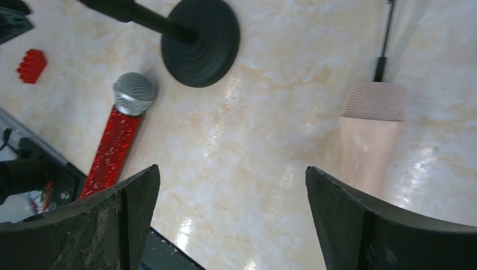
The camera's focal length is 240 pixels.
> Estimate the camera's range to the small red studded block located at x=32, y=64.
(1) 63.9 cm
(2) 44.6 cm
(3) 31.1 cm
2
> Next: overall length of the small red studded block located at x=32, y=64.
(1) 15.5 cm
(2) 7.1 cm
2
